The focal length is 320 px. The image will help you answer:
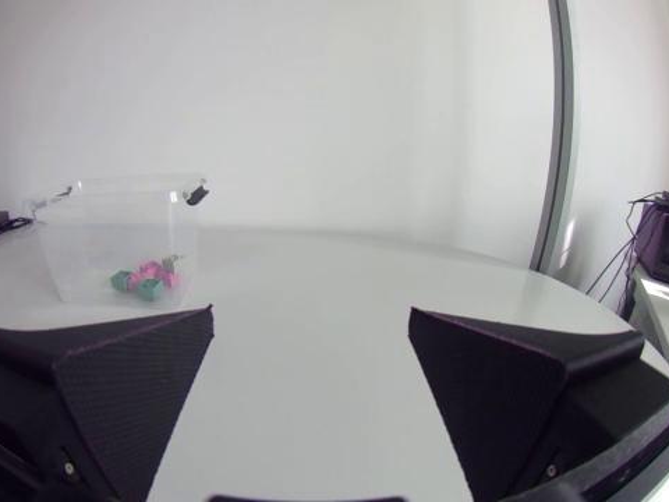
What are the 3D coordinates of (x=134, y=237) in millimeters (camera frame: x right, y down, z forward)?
(-259, -15, 354)

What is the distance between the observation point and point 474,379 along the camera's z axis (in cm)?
7.6

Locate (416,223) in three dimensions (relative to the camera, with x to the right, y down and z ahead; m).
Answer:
(0.220, -0.072, 0.833)

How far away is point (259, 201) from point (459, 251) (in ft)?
1.664

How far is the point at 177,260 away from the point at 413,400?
34.5cm

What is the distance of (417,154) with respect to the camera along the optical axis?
764mm

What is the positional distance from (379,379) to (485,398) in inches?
10.93

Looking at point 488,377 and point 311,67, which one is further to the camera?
point 311,67

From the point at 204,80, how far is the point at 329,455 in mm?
797

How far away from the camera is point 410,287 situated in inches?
21.25

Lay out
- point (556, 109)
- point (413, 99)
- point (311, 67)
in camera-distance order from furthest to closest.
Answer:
point (413, 99) > point (311, 67) > point (556, 109)

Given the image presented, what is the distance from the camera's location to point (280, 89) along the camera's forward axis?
0.682 meters

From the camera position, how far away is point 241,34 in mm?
619

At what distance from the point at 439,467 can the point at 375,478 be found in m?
0.058

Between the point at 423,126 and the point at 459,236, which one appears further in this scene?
the point at 459,236

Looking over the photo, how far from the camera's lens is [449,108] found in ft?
2.370

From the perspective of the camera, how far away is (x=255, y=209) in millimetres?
789

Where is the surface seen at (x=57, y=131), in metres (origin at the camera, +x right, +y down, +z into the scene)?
(-0.846, -0.357, 0.642)

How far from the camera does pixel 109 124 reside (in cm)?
66.3

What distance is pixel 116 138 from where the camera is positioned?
0.681m

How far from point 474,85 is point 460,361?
844 millimetres

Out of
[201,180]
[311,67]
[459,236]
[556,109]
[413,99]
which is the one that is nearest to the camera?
[201,180]

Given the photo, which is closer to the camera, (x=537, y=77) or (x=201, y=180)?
(x=201, y=180)
